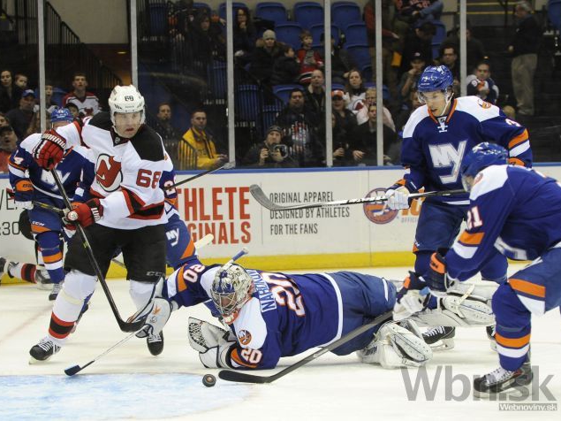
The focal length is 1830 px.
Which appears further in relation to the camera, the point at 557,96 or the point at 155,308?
the point at 557,96

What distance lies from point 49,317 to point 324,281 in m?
3.60

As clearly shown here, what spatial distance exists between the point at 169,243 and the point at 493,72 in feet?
20.9

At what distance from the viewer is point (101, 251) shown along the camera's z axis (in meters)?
8.16

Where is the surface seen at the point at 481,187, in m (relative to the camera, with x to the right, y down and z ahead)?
(0.67, -0.08, 6.13)

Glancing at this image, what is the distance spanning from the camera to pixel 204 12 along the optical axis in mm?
14706

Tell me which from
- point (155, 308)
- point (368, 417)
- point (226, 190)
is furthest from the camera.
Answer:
point (226, 190)

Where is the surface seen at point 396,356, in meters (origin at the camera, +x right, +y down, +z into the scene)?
(0.48, 0.61, 7.59)

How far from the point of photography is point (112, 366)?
7.98m

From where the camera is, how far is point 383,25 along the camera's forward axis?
15121 mm

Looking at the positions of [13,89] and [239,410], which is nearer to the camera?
[239,410]

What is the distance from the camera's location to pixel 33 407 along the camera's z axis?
21.8ft

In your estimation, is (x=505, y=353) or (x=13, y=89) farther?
(x=13, y=89)

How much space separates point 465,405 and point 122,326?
1.99 meters

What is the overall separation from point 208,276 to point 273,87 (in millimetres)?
7492

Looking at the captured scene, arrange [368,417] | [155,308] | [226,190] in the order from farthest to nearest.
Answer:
[226,190] → [155,308] → [368,417]

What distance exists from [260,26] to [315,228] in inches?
76.6

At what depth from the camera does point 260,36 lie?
590 inches

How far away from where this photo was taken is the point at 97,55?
15095 millimetres

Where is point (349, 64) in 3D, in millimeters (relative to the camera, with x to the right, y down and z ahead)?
(567, -1203, 15051)

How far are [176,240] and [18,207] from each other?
4.04 metres

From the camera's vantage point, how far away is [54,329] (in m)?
8.14

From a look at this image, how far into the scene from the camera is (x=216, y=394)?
22.6ft
